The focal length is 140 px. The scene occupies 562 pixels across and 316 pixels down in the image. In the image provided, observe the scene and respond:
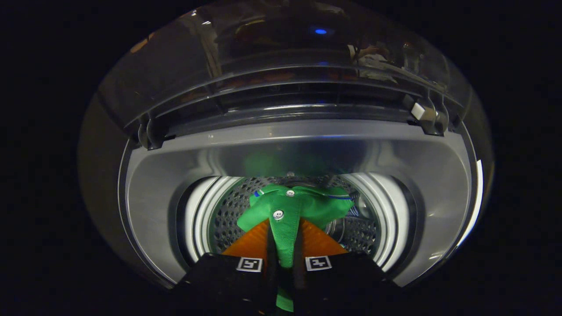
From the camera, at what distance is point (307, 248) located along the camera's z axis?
85 mm

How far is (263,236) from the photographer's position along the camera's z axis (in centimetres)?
10.4

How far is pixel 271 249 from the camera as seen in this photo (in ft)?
0.280

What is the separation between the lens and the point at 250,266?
0.059 m

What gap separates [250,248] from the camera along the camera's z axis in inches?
3.35

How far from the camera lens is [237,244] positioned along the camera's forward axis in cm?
8.9

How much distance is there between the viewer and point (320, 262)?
6.2 cm
